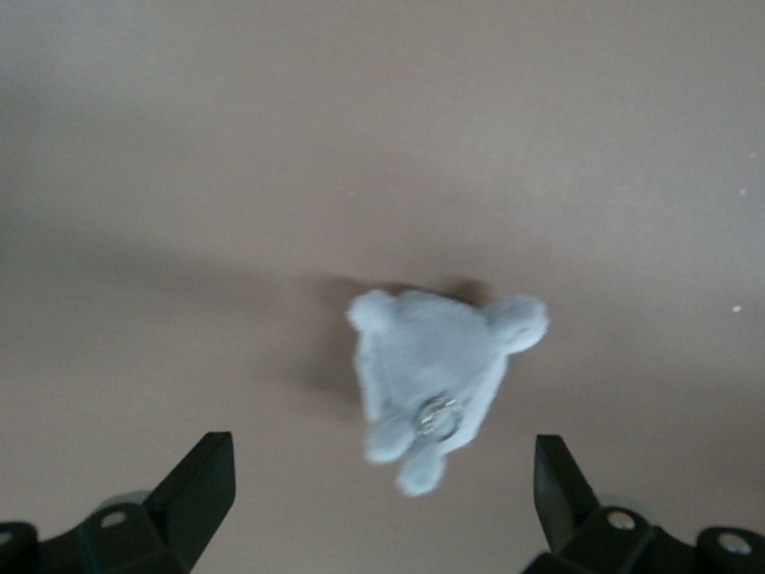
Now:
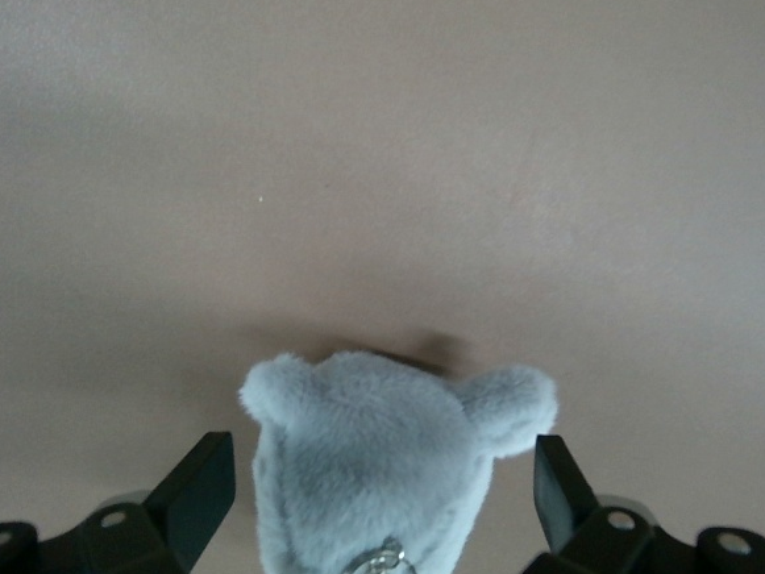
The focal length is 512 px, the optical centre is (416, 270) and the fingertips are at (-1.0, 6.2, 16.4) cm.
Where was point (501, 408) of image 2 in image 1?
[510, 321]
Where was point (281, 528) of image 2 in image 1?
[378, 388]
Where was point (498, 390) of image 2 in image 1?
[508, 310]
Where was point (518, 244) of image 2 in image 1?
[522, 216]
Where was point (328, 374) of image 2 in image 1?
[402, 301]
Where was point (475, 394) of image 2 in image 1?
[493, 313]
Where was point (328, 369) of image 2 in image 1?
[402, 298]
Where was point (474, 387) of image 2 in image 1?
[493, 309]
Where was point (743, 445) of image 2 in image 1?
[696, 359]
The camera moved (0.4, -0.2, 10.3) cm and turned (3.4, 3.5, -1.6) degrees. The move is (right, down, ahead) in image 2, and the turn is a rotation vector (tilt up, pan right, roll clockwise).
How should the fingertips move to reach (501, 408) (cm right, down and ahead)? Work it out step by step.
In image 1: (510, 321)
Lens distortion: small
Corrected for the turn = (510, 321) rotated by (-3.4, -3.5, 1.6) degrees = (477, 353)
Parallax in y = 353 - 408 = -55 px
Pixels from centre = 353 - 270 = 83 px
Depth = (focal length × move down - pixels from centre × move ahead) / parallax = (512 × (-0.2) - 83 × 10.3) / (-55) = (-102.4 - 854.9) / (-55) = -957.3 / (-55) = 17.4 cm
Right of the camera = (x - centre x) × depth / focal length = (501 - 416) × 17.4 / 512 = 2.9 cm
Down from the camera = (y - centre y) × depth / focal length = (408 - 270) × 17.4 / 512 = 4.7 cm
From the fingertips = (right, down, depth) - fingertips = (2.9, 4.7, 17.4) - (-1.0, 6.2, 16.4) = (3.9, -1.5, 1.0) cm
Between the fingers? maybe
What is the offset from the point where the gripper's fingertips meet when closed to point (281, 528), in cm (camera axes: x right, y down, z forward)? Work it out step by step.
In image 1: (378, 388)
Lens distortion: small
Corrected for the turn = (378, 388) rotated by (-3.4, -3.5, 1.6) degrees = (342, 420)
Parallax in y = 420 - 528 = -108 px
Pixels from centre = 420 - 270 = 150 px
Depth = (focal length × move down - pixels from centre × move ahead) / parallax = (512 × (-0.2) - 150 × 10.3) / (-108) = (-102.4 - 1545) / (-108) = -1647.4 / (-108) = 15.3 cm
Right of the camera = (x - centre x) × depth / focal length = (281 - 416) × 15.3 / 512 = -4.0 cm
Down from the camera = (y - centre y) × depth / focal length = (528 - 270) × 15.3 / 512 = 7.7 cm
From the fingertips = (right, down, depth) - fingertips = (-4.0, 7.7, 15.3) - (-1.0, 6.2, 16.4) = (-3.0, 1.5, -1.1) cm
Between the fingers? maybe
